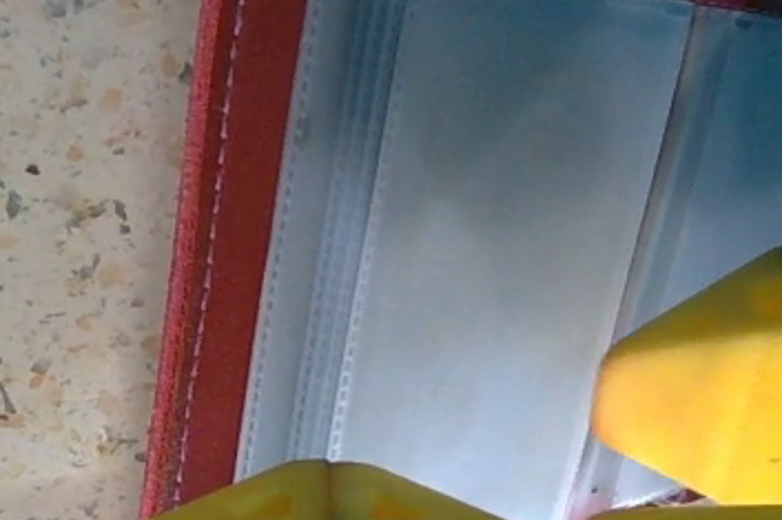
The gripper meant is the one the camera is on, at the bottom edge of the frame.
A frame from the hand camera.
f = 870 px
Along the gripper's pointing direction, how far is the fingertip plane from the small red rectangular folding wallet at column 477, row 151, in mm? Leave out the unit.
33
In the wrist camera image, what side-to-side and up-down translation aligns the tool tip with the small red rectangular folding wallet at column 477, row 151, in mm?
right by 18, up by 28
